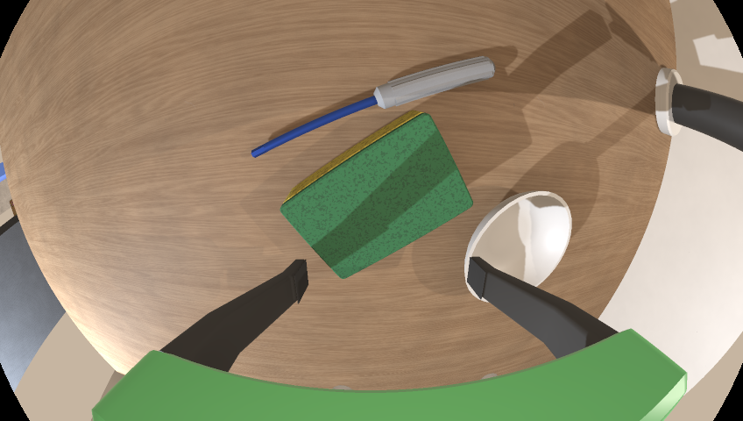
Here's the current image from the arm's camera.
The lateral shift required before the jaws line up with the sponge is 0.3 inches to the left.
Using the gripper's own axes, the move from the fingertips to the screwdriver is 0.2 inches to the right, 4.2 inches up and 0.2 inches back.
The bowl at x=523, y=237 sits 5.1 inches from the gripper's fingertips.
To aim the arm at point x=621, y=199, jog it 11.2 inches to the right and 1.8 inches up.
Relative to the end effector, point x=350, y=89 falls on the left.
